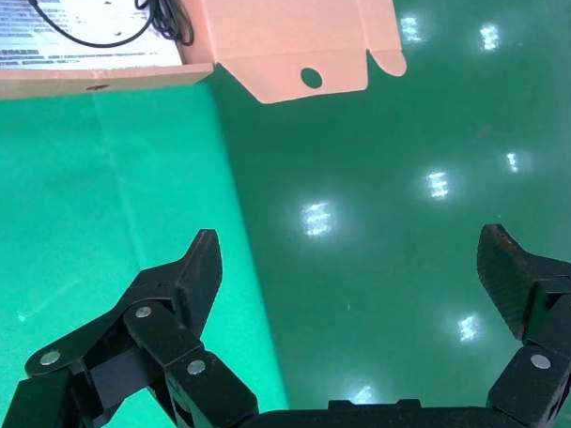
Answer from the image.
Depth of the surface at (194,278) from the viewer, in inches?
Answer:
Approx. 4.9 inches
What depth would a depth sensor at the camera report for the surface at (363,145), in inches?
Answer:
Approx. 17.6 inches
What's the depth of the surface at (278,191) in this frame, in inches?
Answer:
Approx. 16.2 inches
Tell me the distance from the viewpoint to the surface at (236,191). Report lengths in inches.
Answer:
Approx. 15.7 inches
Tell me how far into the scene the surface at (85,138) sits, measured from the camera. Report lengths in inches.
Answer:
Approx. 13.7 inches
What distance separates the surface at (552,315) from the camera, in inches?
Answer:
Approx. 3.5 inches
